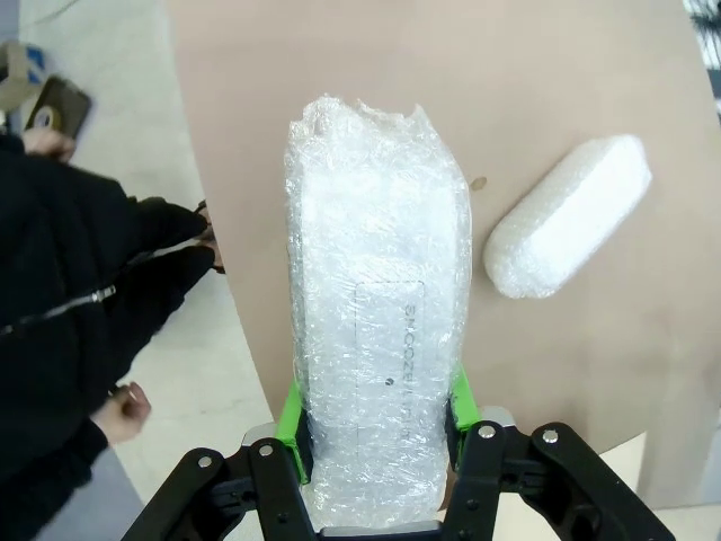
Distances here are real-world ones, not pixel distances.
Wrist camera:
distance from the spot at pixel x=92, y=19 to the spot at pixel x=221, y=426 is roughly 64.5 in
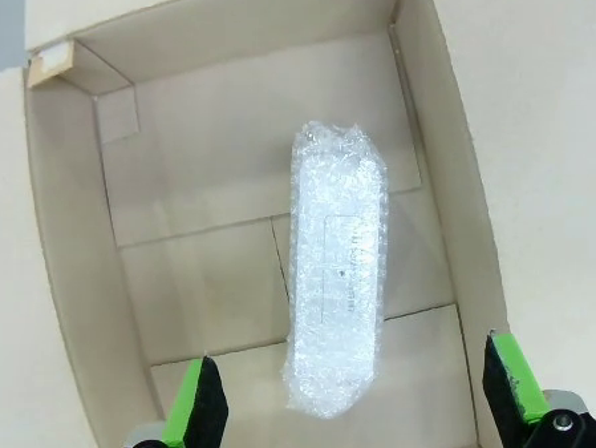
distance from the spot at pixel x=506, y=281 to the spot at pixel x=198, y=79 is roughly 10.4 in
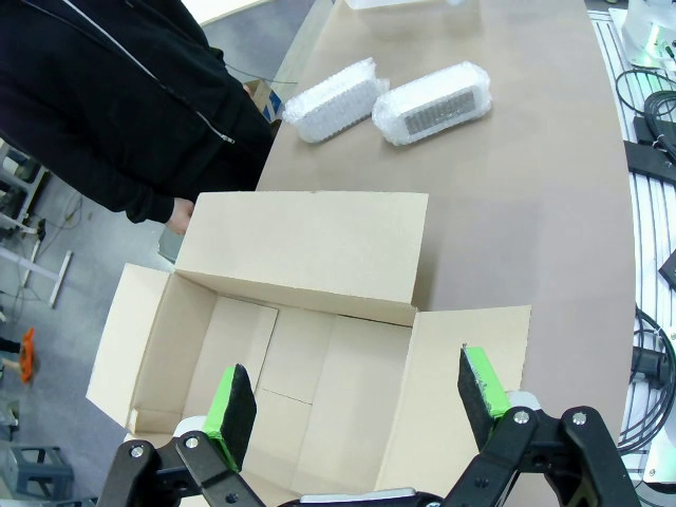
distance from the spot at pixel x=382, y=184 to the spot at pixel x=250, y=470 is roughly 17.9 in
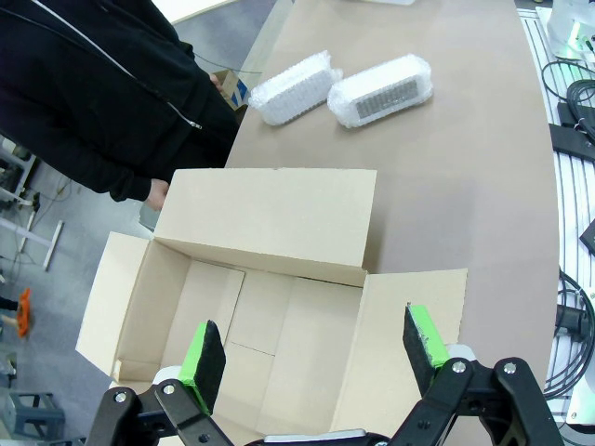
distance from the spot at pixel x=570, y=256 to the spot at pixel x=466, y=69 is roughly 15.4 in
